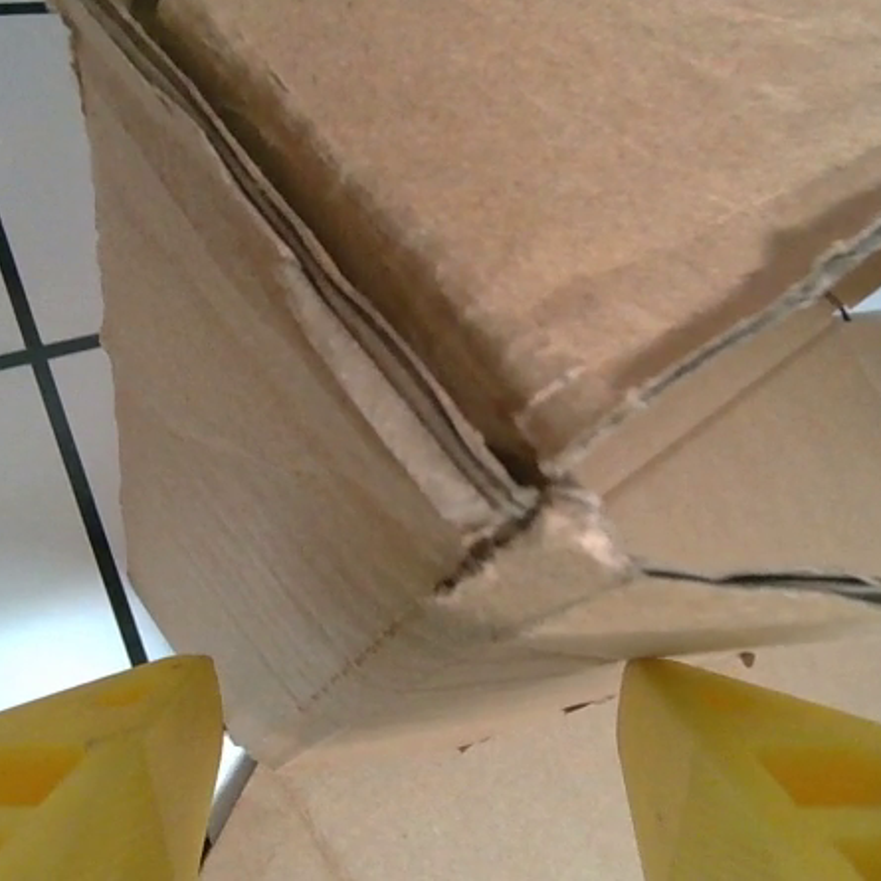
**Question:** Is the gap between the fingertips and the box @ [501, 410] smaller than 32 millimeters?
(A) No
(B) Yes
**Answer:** A

